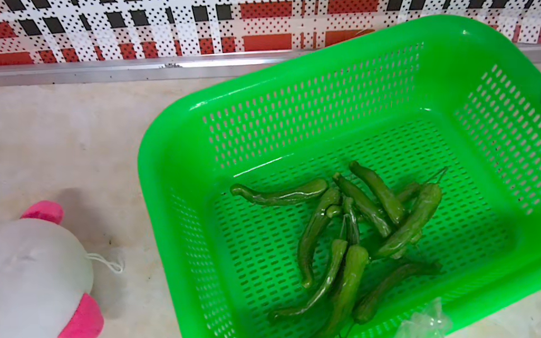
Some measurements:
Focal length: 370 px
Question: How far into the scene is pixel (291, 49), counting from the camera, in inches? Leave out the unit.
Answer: 23.0

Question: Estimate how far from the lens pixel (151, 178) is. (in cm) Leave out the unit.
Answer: 32.3

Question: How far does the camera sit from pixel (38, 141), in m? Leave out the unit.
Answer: 0.468

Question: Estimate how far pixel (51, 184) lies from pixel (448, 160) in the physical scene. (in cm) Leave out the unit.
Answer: 45.5

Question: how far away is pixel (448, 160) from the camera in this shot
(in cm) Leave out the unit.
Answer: 43.5

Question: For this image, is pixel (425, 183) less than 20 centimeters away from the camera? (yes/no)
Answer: No.

